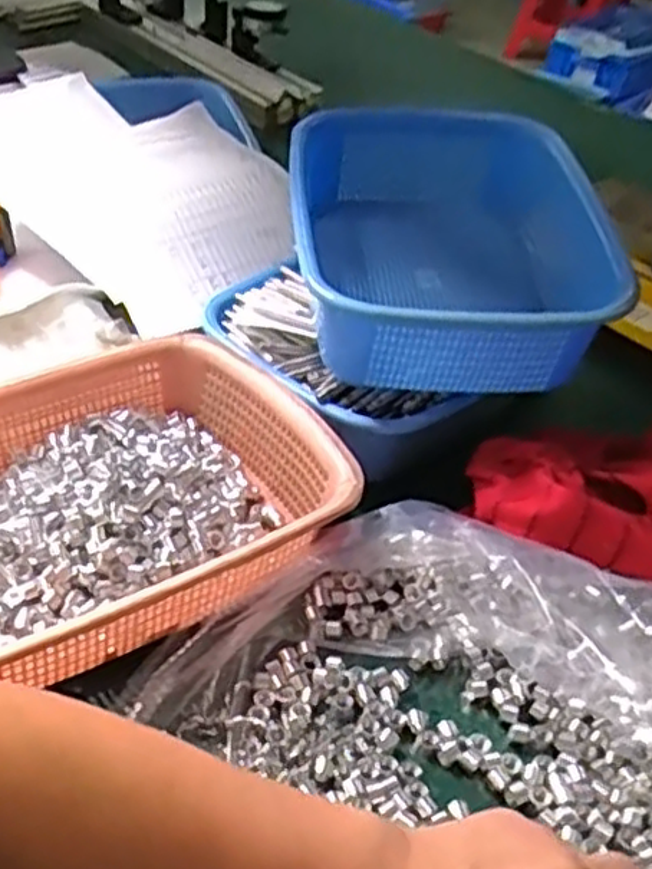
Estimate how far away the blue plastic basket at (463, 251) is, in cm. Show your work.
Edges: (297, 257), (629, 257)
Physical span ≈ 24.2 cm
Apparent span = 629 − 297 = 332 px
Focal length ≈ 860 px
Depth = focal length × physical span / apparent span = 860 × 24.2 / 332 = 62.7 cm
